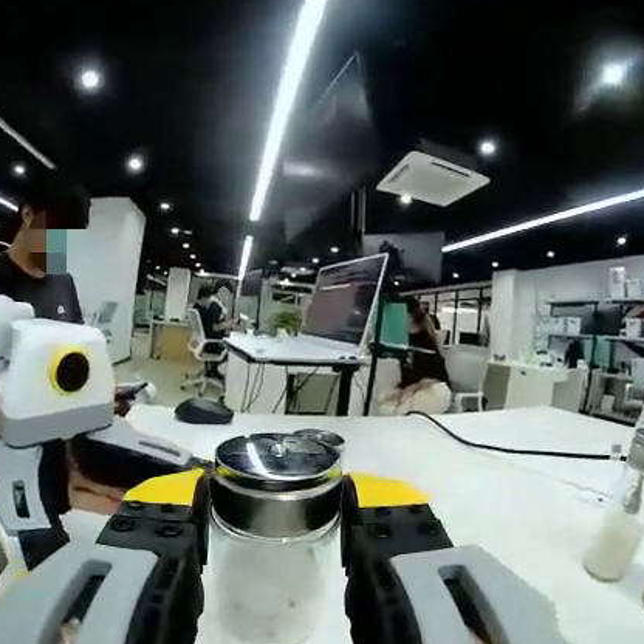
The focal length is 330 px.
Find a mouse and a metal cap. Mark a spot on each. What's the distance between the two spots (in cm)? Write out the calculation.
Mouse: pixel (197, 409), depth: about 52.1 cm
Metal cap: pixel (276, 482), depth: about 9.2 cm
Offset in the image plane: about 15.5 cm
Depth offset = 52.1 - 9.2 = 42.9 cm
Distance = sqrt(offset in the image plane^2 + depth offset^2) = sqrt(15.5^2 + 42.9^2) = 45.6 cm
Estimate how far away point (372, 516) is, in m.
0.074
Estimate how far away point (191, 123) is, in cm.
272.5
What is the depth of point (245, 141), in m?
3.078
